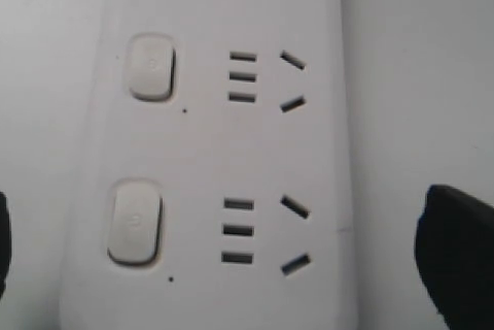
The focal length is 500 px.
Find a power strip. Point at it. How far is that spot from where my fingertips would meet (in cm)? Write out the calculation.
Where the fingertips would meet: at (218, 244), depth ≈ 12.0 cm
Power strip: at (209, 268), depth ≈ 11.7 cm
Ahead = object depth - fingertip depth = 11.7 - 12.0 = -0.3 cm
Right of the fingertips ≈ -0.2 cm
Down from the fingertips ≈ 0.5 cm
Distance = √(ahead² + right² + down²) = √((-0.3)² + (-0.2)² + 0.5²) = 0.6 cm
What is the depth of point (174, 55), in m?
0.137
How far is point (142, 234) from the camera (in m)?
0.117
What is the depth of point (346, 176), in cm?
13.1
